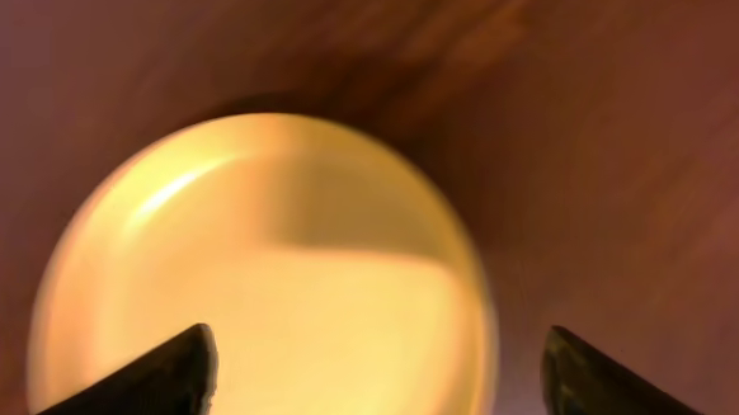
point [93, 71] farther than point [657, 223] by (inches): 3
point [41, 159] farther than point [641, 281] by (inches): 3
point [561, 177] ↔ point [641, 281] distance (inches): 2
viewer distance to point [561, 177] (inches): 7
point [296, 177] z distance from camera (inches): 8
